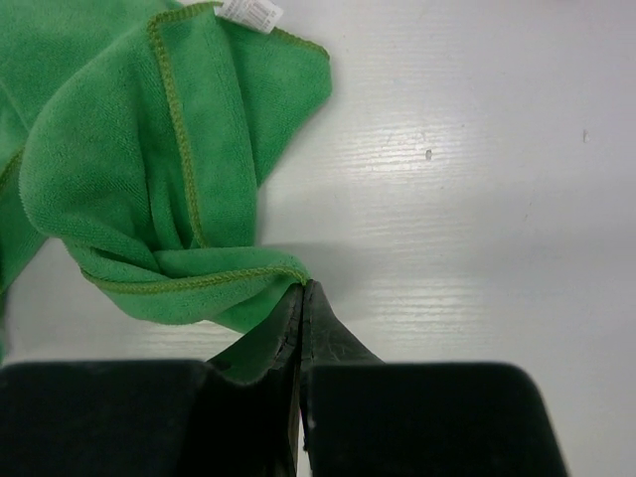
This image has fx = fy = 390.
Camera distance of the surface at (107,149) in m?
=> The depth at the surface at (107,149) is 0.184 metres.
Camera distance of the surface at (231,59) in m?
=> The depth at the surface at (231,59) is 0.201 metres.
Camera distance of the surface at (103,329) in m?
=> The depth at the surface at (103,329) is 0.245 metres.
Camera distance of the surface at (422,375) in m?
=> The depth at the surface at (422,375) is 0.033 metres.
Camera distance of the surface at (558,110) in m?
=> The depth at the surface at (558,110) is 0.225 metres.
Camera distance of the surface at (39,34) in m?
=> The depth at the surface at (39,34) is 0.201 metres.
